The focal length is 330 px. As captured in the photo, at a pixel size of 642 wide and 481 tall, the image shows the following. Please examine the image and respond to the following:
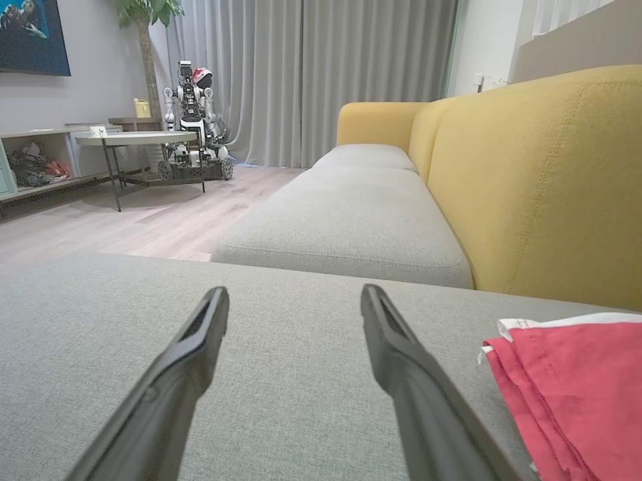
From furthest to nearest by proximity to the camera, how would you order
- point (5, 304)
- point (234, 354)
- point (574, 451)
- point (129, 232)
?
1. point (129, 232)
2. point (5, 304)
3. point (234, 354)
4. point (574, 451)

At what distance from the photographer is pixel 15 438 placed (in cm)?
21.4

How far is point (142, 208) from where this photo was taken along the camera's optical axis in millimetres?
2196

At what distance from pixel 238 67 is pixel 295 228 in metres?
3.696

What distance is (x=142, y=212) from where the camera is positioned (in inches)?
82.85

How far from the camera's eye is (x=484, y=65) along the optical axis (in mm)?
2123

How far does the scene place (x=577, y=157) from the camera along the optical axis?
514 millimetres

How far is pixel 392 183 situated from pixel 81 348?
3.527 feet

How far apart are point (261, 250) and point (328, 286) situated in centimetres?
27.6

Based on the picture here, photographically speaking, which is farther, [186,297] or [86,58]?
[86,58]

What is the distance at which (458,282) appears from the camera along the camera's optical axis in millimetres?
664

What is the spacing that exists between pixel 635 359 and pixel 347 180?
106.3cm

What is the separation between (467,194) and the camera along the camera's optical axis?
86.1 centimetres

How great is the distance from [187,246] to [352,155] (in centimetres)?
110.3

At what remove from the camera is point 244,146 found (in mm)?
4082

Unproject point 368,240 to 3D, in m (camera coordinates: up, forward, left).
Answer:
(-0.002, 0.710, -0.098)

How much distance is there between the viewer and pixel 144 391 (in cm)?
6.4

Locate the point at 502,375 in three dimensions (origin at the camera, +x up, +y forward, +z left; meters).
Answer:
(-0.101, 0.250, -0.135)

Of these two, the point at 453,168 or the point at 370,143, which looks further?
the point at 370,143

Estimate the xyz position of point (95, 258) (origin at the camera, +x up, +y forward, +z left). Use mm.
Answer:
(-30, 551, 402)

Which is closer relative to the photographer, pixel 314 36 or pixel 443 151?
pixel 443 151

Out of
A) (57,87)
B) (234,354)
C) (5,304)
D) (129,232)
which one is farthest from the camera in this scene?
(57,87)

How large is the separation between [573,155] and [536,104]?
130 mm
